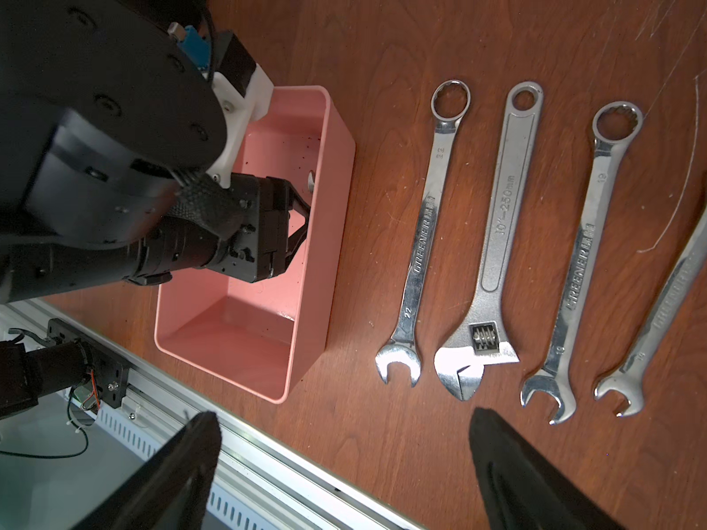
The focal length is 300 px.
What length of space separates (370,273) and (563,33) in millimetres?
235

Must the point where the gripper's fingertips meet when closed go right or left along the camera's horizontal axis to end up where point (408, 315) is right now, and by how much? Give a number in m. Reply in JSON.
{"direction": "right", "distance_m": 0.051}

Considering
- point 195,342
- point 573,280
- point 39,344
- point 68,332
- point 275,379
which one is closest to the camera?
point 573,280

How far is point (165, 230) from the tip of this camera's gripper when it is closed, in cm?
15.0

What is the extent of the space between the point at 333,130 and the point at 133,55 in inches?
5.64

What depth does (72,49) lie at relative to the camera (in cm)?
8.4

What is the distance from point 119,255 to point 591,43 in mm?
341

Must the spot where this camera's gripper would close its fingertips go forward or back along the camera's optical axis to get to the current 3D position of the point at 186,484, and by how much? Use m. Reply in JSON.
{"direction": "back", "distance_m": 0.022}

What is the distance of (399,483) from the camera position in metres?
0.296

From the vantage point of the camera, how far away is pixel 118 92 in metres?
0.092

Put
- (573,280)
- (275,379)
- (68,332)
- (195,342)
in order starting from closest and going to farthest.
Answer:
(573,280) < (275,379) < (195,342) < (68,332)

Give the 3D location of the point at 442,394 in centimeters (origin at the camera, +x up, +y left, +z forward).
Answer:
(-11.1, -8.2, 27.4)

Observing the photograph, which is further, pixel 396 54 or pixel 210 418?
pixel 396 54

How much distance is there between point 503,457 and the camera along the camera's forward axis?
8.5 centimetres

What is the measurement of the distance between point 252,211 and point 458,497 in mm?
295

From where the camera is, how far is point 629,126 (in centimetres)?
21.6

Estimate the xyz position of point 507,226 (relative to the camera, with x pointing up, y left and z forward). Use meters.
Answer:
(0.029, -0.124, 0.240)

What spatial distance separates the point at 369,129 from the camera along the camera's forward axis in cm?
28.6

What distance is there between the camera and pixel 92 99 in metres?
0.086

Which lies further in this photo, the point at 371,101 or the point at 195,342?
the point at 195,342

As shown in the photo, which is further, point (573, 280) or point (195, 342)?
point (195, 342)

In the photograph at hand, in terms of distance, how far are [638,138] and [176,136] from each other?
29.4 cm

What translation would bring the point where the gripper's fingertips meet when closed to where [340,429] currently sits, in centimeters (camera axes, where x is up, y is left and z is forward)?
(-11.3, 1.4, 22.1)

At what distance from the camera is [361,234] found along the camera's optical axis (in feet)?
0.963

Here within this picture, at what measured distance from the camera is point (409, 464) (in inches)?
11.44

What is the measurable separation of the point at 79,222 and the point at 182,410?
385 mm

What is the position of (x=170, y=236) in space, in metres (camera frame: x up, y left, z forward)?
(0.016, 0.108, 0.174)
